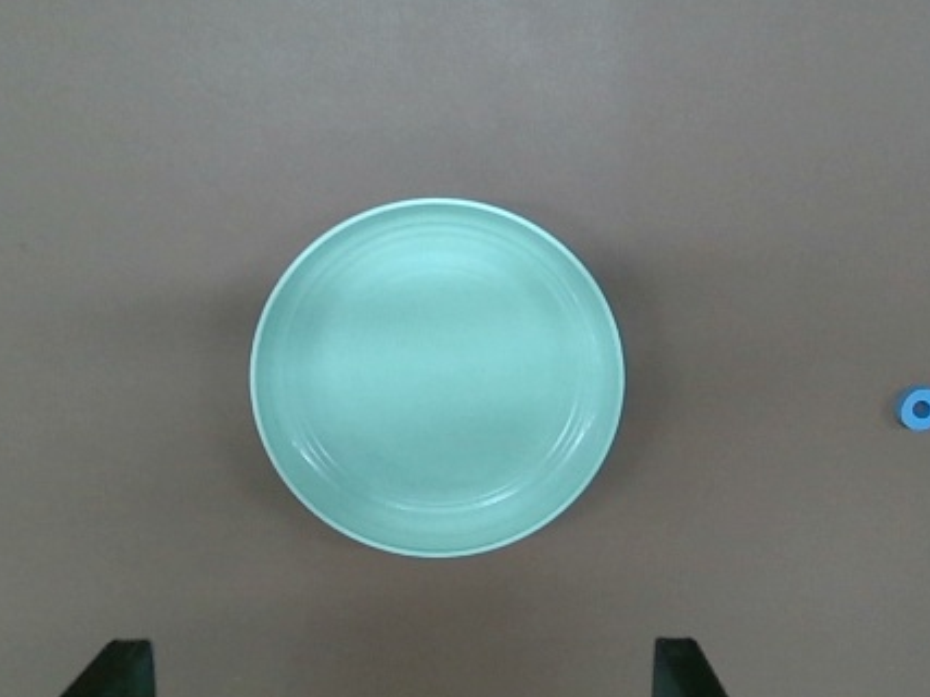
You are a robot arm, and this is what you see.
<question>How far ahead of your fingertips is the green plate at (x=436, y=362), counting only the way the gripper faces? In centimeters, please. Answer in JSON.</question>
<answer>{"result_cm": 30.4}</answer>
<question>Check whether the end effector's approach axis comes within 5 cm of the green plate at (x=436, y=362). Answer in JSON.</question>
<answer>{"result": true}</answer>
